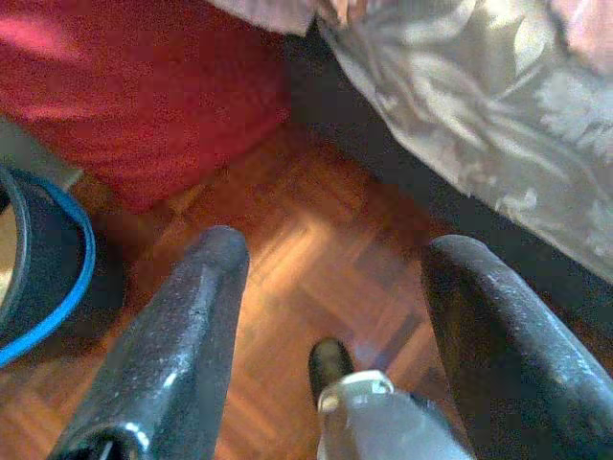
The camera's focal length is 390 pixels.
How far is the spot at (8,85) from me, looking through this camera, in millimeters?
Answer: 401 mm
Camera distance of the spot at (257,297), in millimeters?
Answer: 676 mm
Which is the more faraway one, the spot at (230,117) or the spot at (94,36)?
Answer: the spot at (230,117)
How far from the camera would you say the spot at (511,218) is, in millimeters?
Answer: 490 mm
